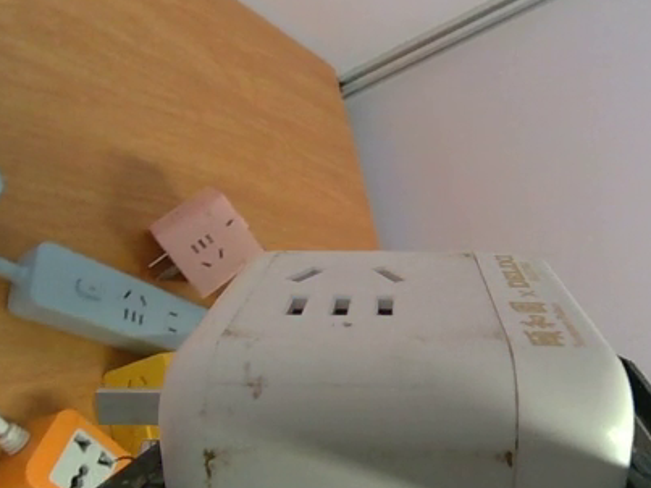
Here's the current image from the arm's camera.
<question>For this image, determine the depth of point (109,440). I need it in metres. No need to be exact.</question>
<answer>Around 0.39 metres.</answer>
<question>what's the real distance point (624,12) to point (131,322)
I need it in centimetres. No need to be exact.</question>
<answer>Close to 74 centimetres.</answer>
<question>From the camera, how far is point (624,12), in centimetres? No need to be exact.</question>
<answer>Around 81 centimetres.</answer>
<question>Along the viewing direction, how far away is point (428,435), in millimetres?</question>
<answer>It's roughly 72 millimetres from the lens.</answer>
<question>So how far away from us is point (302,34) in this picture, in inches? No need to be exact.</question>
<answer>About 35 inches from the camera.</answer>
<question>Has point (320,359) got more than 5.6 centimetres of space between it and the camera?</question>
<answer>Yes.</answer>
